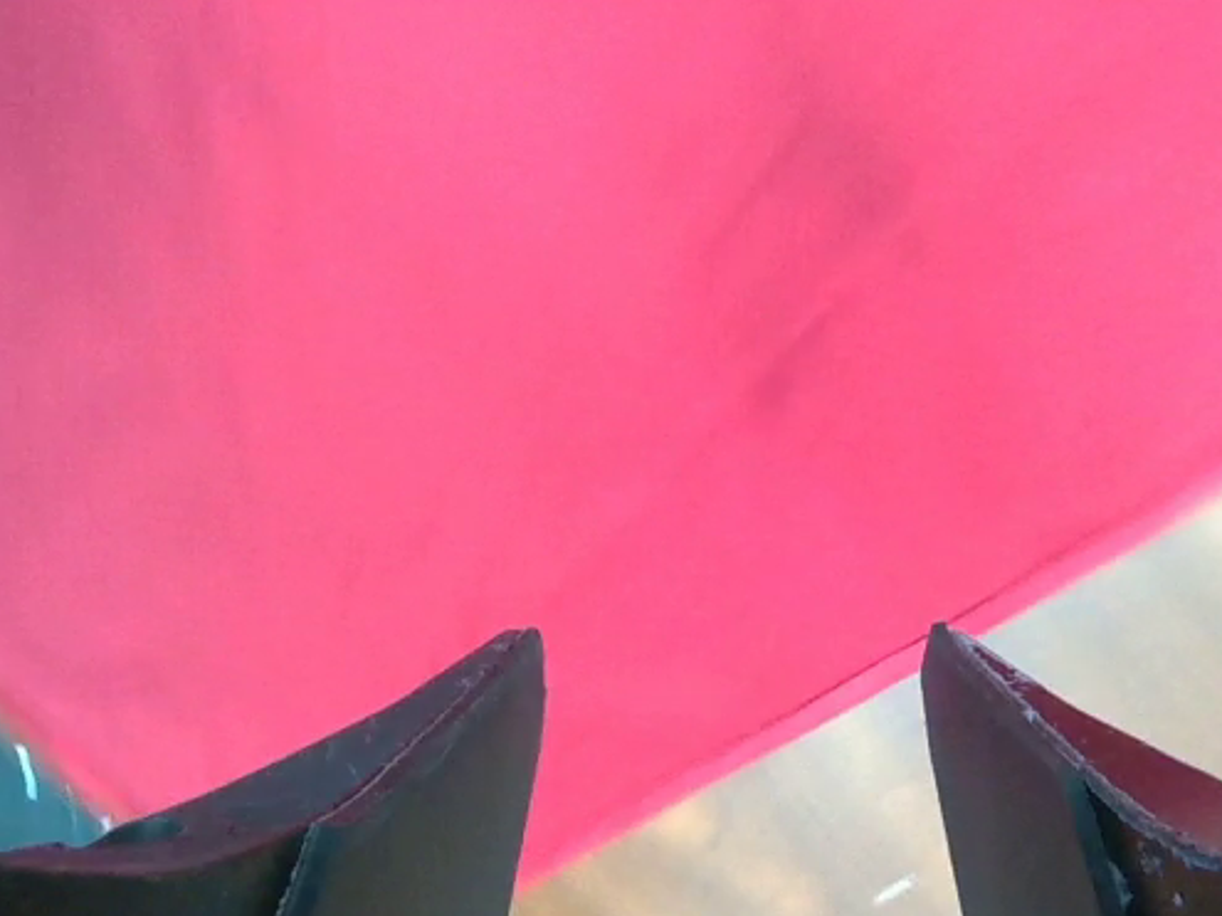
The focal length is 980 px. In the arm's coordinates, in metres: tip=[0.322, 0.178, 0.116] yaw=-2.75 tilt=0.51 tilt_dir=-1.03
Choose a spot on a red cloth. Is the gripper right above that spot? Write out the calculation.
Red cloth: at (717, 304)
Going straight down, the gripper lands at: (769, 453)
Offset right in the image ≈ -0.012 m
Offset up in the image ≈ 0.037 m
Image right, in the arm's axes = (cos(yaw), sin(yaw)) = (cos(-2.75), sin(-2.75)) = (-0.924, -0.382)
Image up, in the arm's axes = (-sin(yaw), cos(yaw)) = (0.382, -0.924)
Move = offset right · image right + offset up · image up = -0.012 · (-0.924, -0.382) + 0.037 · (0.382, -0.924) = (0.025, -0.030) m
Goal = tip + move = (0.322, 0.178) + (0.025, -0.030) = (0.347, 0.148) m
Length of the move = √(0.025² + (-0.030)²) = 0.039 m
Lined up (within 0.02 m)? 0.039 ≥ 0.02, so no
